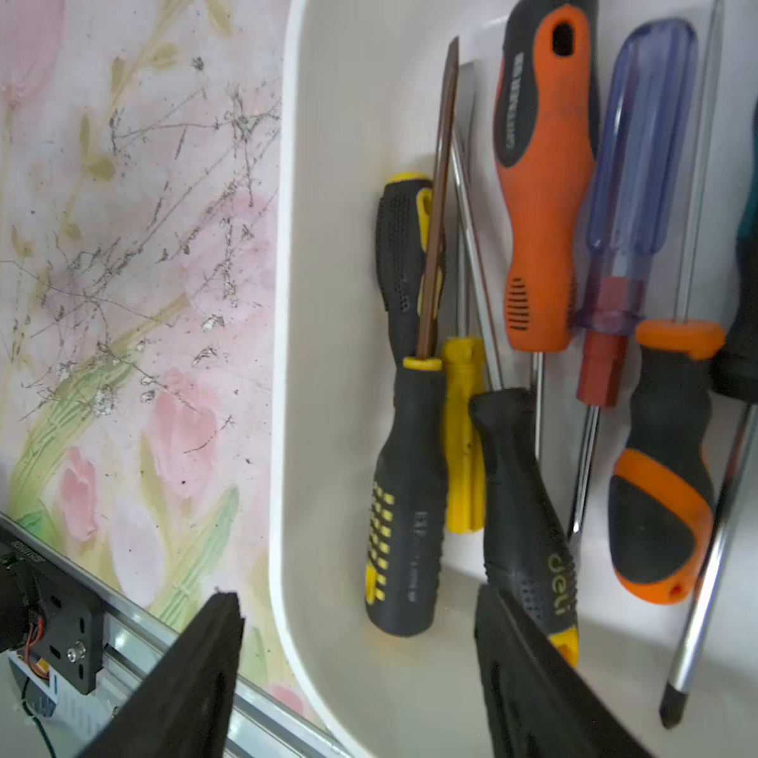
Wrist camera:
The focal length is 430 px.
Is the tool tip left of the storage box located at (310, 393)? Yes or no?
No.

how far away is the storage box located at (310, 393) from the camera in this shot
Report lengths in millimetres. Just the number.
144

